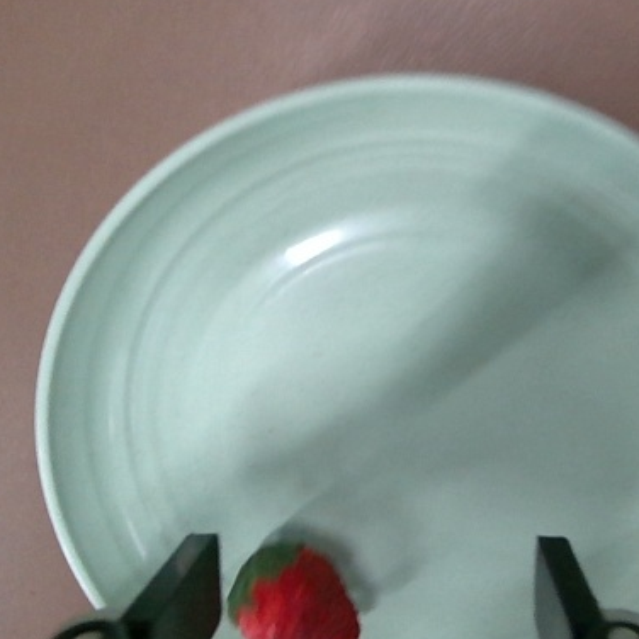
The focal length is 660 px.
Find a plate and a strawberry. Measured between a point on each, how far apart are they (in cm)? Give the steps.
Plate: pixel (412, 322), depth ≈ 18.0 cm
Strawberry: pixel (291, 609), depth ≈ 18.4 cm
Difference in the image plane ≈ 8.7 cm
Depth difference = 18.4 − 18.0 = 0.4 cm
Total distance = √(difference in the image plane² + depth difference²) = √(8.7² + 0.4²) = 8.7 cm
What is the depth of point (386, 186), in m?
0.166
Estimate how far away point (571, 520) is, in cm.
19.3
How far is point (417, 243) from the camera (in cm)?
17.3
